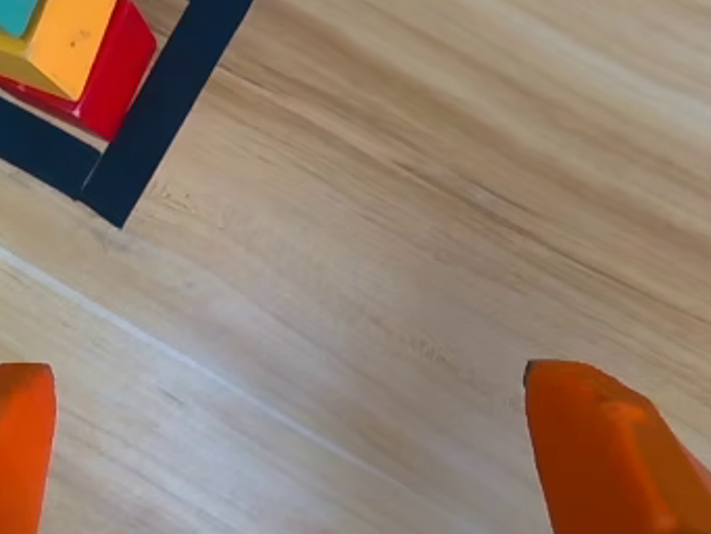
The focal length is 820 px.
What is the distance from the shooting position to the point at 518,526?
0.282 metres

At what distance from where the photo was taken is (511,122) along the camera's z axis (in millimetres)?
294

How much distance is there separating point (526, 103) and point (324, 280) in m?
0.092

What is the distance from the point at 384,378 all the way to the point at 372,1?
13.1 centimetres

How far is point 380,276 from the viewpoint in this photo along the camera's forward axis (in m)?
0.288

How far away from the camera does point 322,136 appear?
29.2 cm

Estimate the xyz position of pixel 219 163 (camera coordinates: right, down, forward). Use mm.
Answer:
(-48, -36, 291)

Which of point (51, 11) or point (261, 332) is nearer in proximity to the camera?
point (51, 11)

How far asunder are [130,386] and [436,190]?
128 mm

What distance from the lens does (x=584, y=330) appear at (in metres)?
0.288

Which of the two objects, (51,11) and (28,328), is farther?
(28,328)

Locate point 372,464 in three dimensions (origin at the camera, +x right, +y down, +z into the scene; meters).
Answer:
(0.006, 0.069, 0.283)

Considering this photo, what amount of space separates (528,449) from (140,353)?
0.457ft

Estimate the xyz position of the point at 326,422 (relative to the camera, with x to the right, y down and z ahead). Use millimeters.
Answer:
(-10, 54, 284)

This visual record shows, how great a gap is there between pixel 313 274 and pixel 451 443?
75mm

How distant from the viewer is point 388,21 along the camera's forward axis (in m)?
0.296

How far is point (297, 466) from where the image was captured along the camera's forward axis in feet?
0.925

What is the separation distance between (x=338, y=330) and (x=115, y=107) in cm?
10.9

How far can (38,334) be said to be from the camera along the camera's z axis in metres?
0.284

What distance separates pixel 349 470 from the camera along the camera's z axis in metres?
0.282
